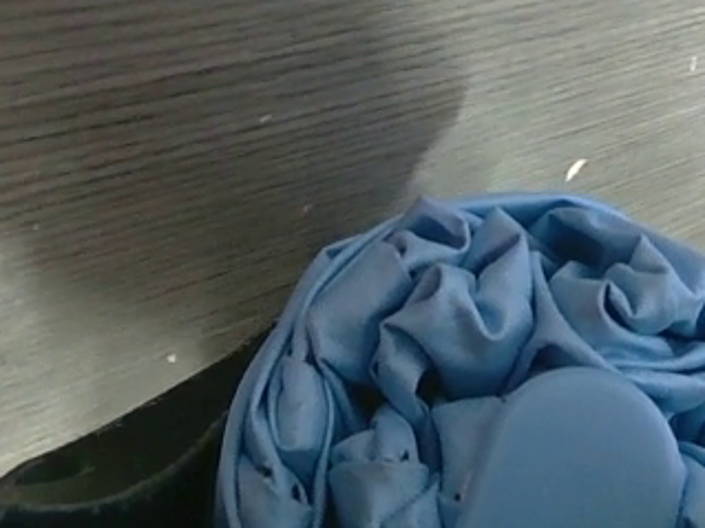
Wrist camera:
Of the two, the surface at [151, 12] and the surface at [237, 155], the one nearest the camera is the surface at [151, 12].
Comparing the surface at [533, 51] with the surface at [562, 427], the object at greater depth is the surface at [533, 51].
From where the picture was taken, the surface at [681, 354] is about 0.093 m away.
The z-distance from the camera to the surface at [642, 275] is 0.094 m.
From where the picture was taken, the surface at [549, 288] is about 0.094 m away.
